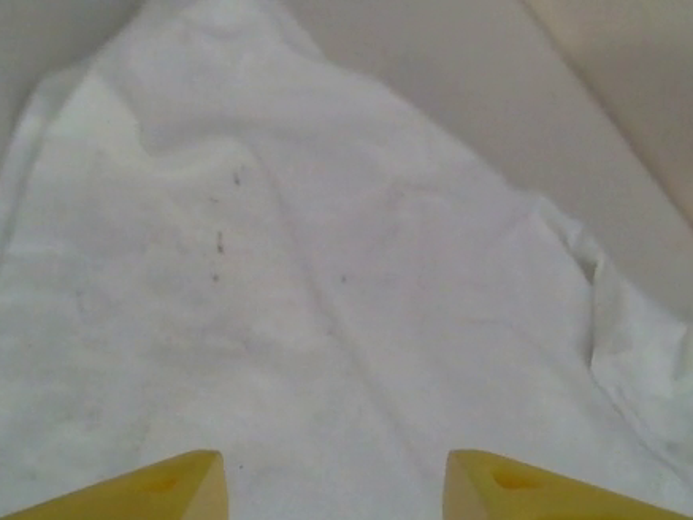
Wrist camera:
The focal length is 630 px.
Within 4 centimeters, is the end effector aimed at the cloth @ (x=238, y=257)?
No
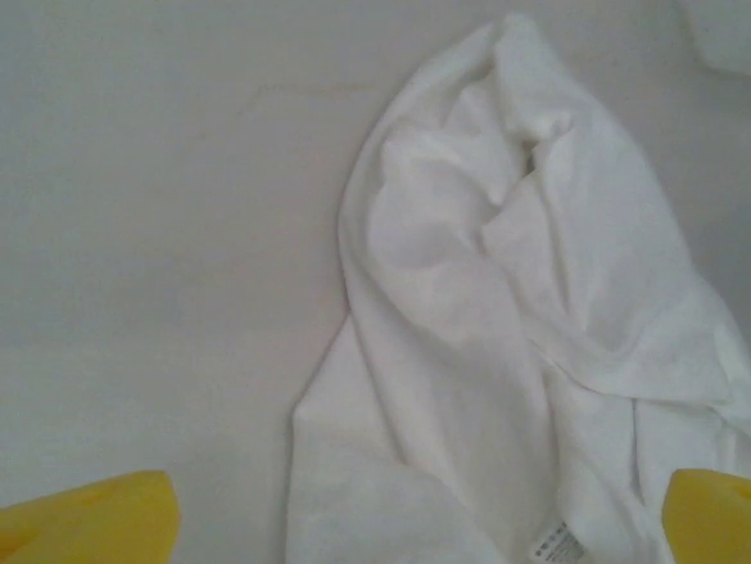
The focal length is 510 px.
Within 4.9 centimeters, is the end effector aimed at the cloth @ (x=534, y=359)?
No
